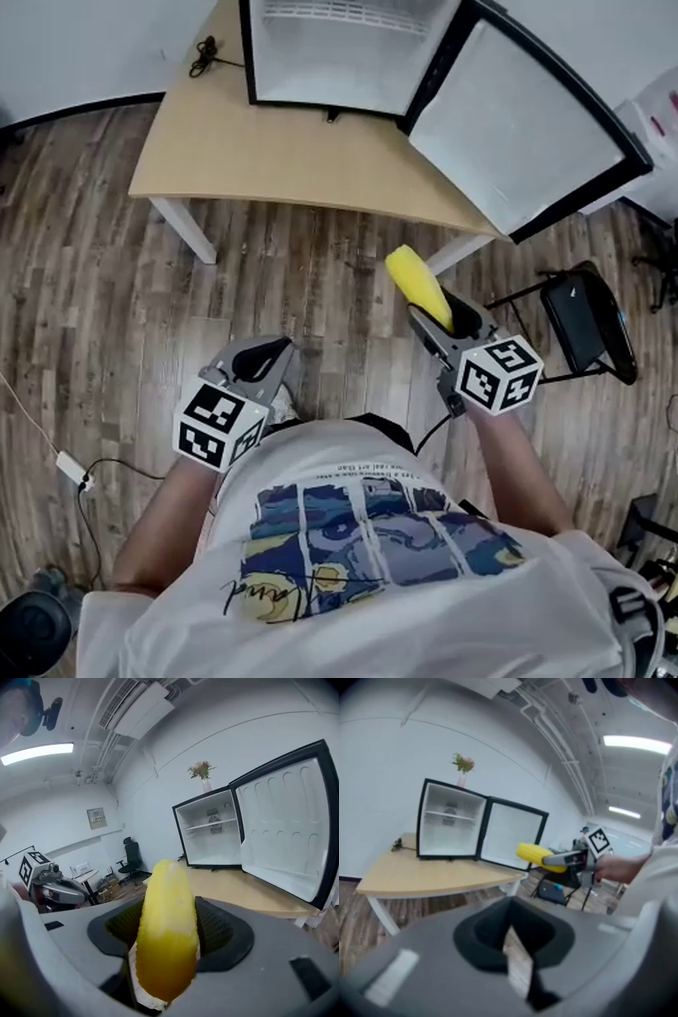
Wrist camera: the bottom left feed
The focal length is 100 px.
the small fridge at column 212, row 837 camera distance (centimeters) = 77.4
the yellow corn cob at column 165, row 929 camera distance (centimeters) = 6.8
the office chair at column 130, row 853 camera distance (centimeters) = 267.7
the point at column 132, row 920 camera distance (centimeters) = 7.1
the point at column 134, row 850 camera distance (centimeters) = 263.3
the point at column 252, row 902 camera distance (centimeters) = 29.9
